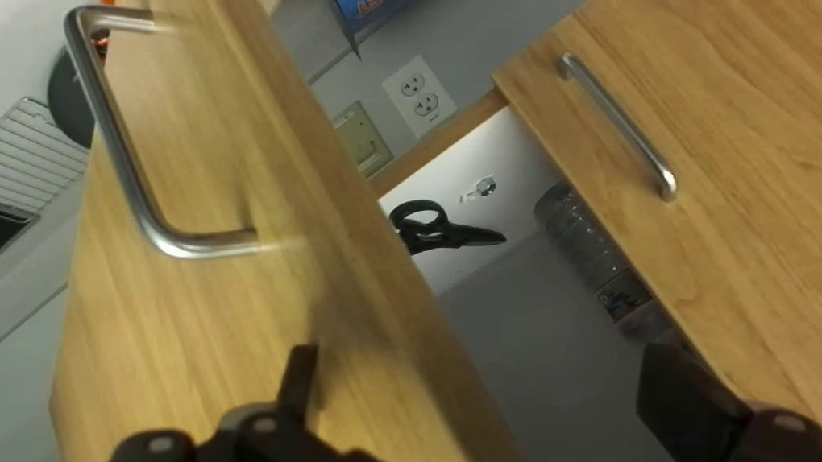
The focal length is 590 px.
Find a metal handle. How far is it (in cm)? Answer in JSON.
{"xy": [572, 67], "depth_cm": 34.9}
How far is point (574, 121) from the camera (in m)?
0.372
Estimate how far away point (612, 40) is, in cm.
37.2
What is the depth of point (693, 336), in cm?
32.3
